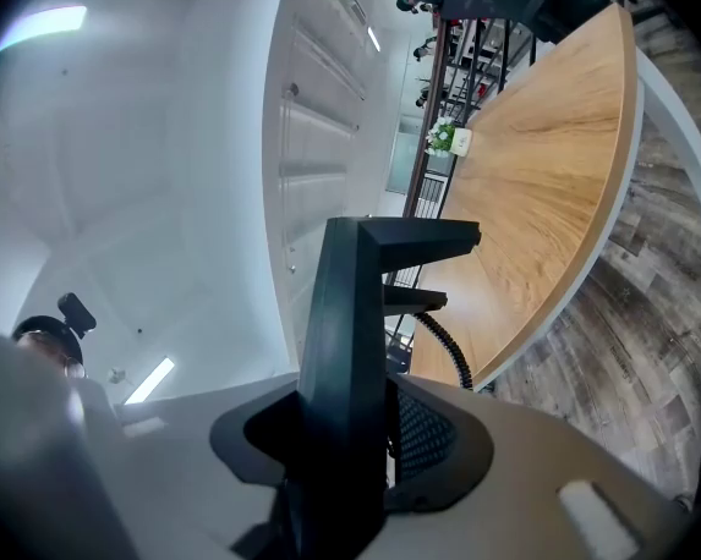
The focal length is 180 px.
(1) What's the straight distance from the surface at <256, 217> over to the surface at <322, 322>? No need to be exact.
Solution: 183 cm
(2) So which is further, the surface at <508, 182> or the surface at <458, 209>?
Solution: the surface at <458, 209>
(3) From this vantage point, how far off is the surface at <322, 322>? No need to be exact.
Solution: 10 cm
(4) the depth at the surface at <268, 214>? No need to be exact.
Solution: 158 cm
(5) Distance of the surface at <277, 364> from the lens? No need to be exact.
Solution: 313 cm
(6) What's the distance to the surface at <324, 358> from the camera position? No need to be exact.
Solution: 9 cm
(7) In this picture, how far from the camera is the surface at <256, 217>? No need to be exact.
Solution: 158 cm
